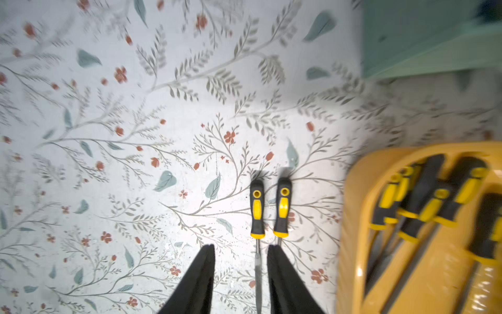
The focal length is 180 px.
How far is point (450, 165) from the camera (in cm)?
16.6
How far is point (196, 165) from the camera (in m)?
0.211
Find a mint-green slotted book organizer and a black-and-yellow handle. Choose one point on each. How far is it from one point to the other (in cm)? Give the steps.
Mint-green slotted book organizer: at (422, 36), depth ≈ 10.8 cm
Black-and-yellow handle: at (283, 201), depth ≈ 18.5 cm
Offset in the image plane ≈ 13.3 cm
Depth offset = 18.5 - 10.8 = 7.7 cm
Total distance = sqrt(offset in the image plane^2 + depth offset^2) = sqrt(13.3^2 + 7.7^2) = 15.4 cm
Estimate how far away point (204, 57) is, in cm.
19.2
